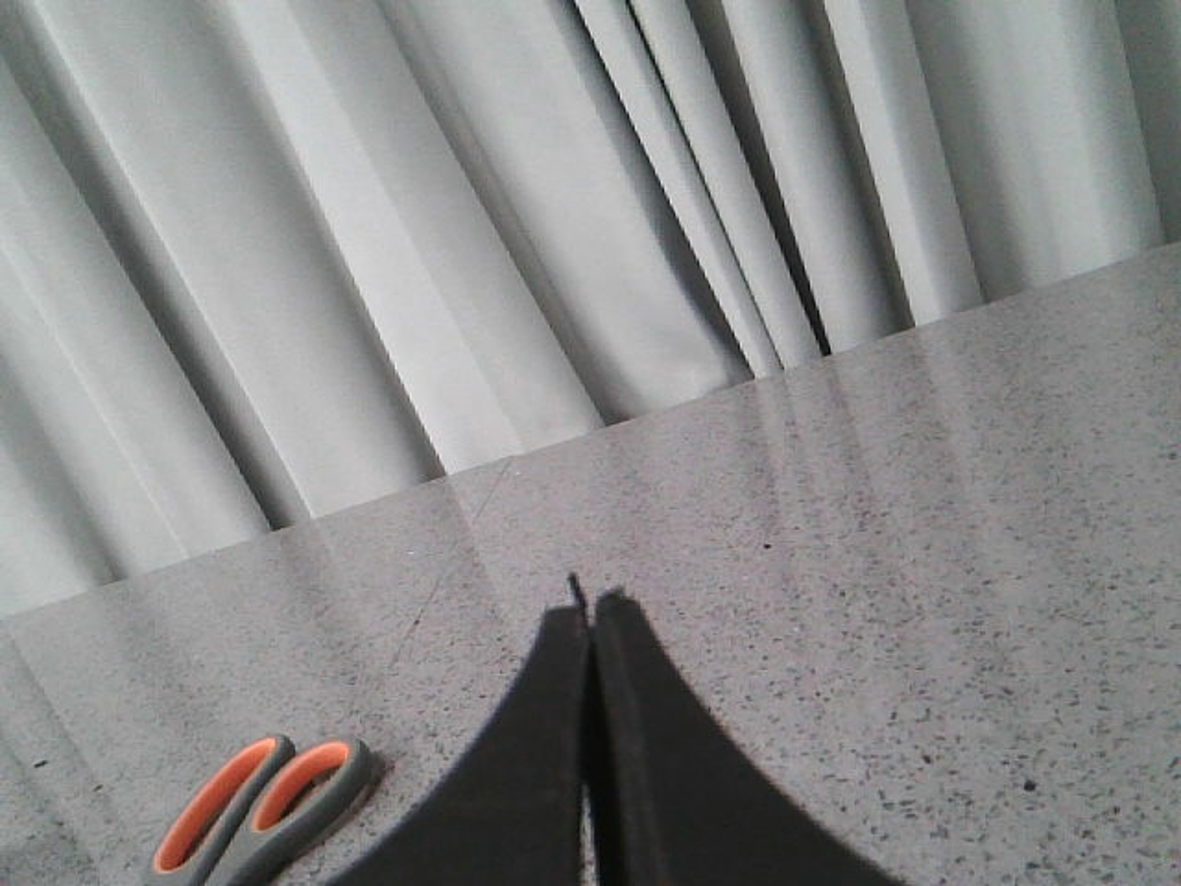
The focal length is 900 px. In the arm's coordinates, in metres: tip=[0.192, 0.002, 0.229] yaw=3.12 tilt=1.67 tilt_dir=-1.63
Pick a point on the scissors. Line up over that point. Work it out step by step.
Scissors: pixel (262, 805)
Going straight down, the gripper lands: below the picture
Error right in the picture ≈ -0.173 m
Error up in the picture ≈ 0.179 m
Picture right, in the arm's axes = (cos(yaw), sin(yaw)) = (cos(3.12), sin(3.12)) = (-1.000, 0.022)
Picture up, in the arm's axes = (-sin(yaw), cos(yaw)) = (-0.022, -1.000)
Move = error right · picture right + error up · picture up = -0.173 · (-1.000, 0.022) + 0.179 · (-0.022, -1.000) = (0.169, -0.183) m
Goal = tip + move = (0.192, 0.002) + (0.169, -0.183) = (0.361, -0.181) m
Length of the move = √(0.169² + (-0.183)²) = 0.249 m
Lined up before the move (within 0.02 m)? 0.249 ≥ 0.02, so no
